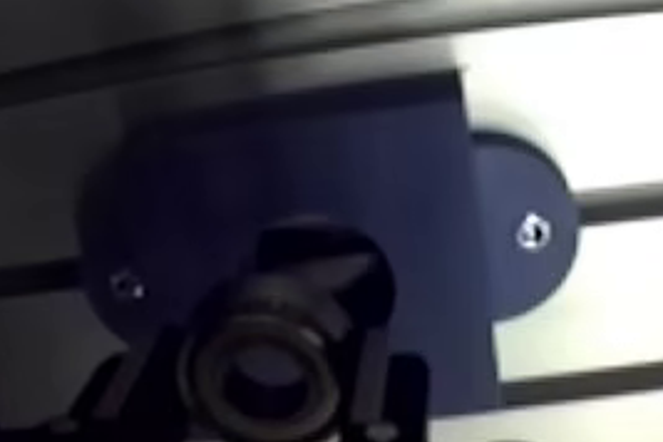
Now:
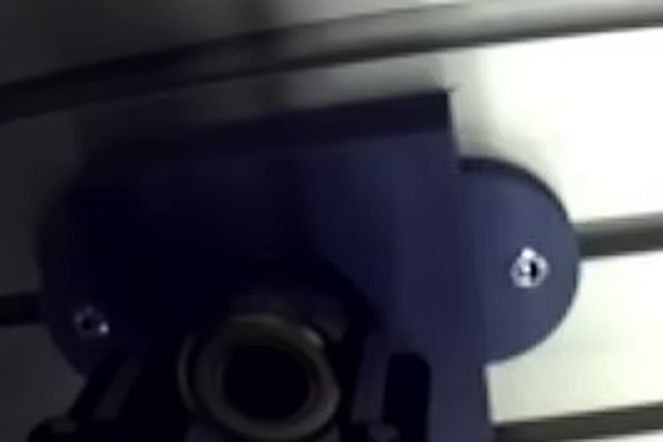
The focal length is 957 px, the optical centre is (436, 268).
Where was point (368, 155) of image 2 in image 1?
[389, 124]
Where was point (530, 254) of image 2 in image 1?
[534, 219]
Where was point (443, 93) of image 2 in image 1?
[454, 72]
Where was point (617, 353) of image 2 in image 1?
[612, 314]
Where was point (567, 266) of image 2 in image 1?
[568, 231]
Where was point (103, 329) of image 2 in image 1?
[137, 291]
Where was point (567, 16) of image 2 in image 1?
[566, 3]
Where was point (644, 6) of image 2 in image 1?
out of view
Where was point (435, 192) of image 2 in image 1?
[449, 158]
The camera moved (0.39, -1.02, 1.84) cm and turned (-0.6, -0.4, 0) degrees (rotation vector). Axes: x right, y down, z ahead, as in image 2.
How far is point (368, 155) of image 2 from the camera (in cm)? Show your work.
Same point in image 1: (389, 124)
Lens distortion: small
With the camera's turn undone = (389, 124) rotated by (0.6, 0.4, 0) degrees = (396, 114)
Parallax in y = 114 - 155 = -41 px
Pixels from centre = 114 - 268 = -154 px
Depth = (focal length * move down - pixels from centre * move ahead) / parallax = (957 * (-1.02) - (-154) * 1.84) / (-41) = (-976.14 - (-283.36)) / (-41) = -692.78 / (-41) = 16.9 cm
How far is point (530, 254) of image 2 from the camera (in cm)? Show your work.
Same point in image 1: (534, 219)
Lens distortion: small
With the camera's turn undone = (534, 219) rotated by (0.6, 0.4, 0) degrees = (541, 209)
Parallax in y = 209 - 254 = -45 px
Pixels from centre = 209 - 268 = -59 px
Depth = (focal length * move down - pixels from centre * move ahead) / parallax = (957 * (-1.02) - (-59) * 1.84) / (-45) = (-976.14 - (-108.56)) / (-45) = -867.58 / (-45) = 19.3 cm
